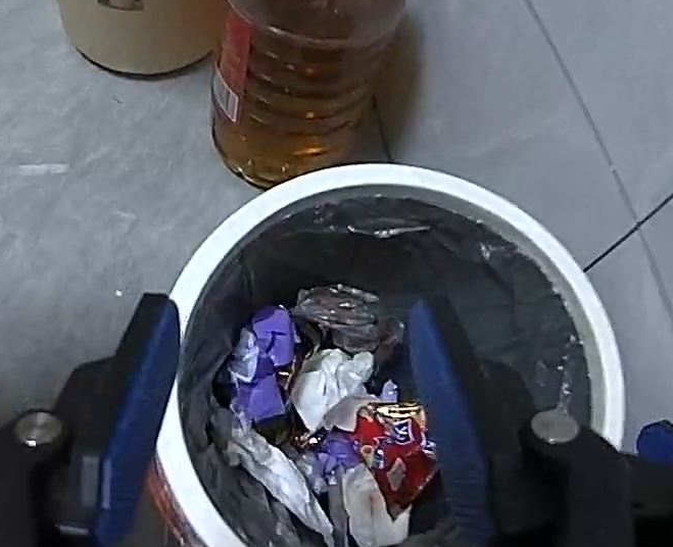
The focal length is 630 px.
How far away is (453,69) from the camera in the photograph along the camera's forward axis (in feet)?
1.647

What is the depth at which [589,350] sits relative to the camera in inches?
13.26

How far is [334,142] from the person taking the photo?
1.887ft

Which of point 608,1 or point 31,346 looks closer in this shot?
point 608,1

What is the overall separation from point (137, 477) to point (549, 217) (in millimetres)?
371

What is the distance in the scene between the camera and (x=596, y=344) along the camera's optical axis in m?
0.333

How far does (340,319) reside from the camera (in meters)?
0.441

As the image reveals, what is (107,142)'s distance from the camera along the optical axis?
2.019ft

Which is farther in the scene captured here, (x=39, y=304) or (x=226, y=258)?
(x=39, y=304)

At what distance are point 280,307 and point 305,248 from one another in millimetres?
56

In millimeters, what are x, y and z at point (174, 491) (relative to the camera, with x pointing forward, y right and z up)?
(263, -70, -100)

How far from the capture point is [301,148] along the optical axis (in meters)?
0.569

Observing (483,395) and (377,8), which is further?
(377,8)

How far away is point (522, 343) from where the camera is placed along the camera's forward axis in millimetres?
382

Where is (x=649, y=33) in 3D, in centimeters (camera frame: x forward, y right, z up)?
(28.4, 16.8, 11.8)

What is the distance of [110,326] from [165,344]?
47.6cm

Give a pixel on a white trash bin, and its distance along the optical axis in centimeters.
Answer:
[597, 326], 33.6 centimeters

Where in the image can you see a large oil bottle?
(306,40)

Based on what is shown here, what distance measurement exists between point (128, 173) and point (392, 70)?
29.4 centimetres
